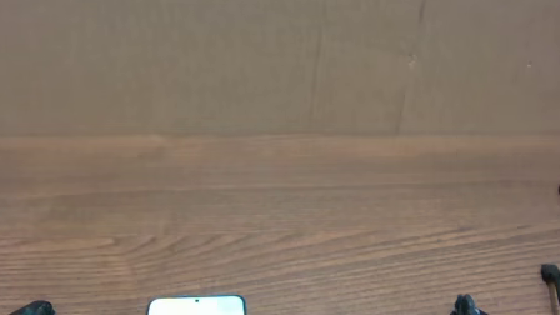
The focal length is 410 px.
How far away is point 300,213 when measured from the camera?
44.5cm

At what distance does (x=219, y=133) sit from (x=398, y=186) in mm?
276

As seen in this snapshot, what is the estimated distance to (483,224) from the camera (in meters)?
0.449

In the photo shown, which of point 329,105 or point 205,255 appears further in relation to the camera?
point 329,105

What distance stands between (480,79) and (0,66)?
704 mm

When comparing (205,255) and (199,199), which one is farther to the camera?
(199,199)

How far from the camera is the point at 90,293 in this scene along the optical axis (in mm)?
318

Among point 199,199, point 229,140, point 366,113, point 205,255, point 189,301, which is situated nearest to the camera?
point 189,301

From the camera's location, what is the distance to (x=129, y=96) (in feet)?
1.906

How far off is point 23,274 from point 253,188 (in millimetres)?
253

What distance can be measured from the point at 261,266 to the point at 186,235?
8.6 cm

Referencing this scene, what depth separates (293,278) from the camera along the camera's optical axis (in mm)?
353

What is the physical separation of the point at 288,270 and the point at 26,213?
0.922 feet

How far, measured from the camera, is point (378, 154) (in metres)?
0.598

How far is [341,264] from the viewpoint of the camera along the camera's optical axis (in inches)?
14.71

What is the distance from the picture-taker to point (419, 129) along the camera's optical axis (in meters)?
0.679

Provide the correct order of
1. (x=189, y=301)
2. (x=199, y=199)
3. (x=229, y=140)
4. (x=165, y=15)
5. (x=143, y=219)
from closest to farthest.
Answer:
1. (x=189, y=301)
2. (x=143, y=219)
3. (x=199, y=199)
4. (x=165, y=15)
5. (x=229, y=140)

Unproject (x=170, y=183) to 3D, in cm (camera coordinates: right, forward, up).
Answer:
(-13.2, 48.5, -3.1)

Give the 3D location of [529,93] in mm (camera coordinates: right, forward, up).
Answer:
(403, 682, 103)

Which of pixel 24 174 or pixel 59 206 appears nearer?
pixel 59 206

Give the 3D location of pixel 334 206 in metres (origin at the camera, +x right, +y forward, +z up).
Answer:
(0.061, 0.463, -0.056)

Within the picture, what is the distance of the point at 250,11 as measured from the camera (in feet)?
1.845

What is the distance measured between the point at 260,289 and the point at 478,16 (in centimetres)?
51.9
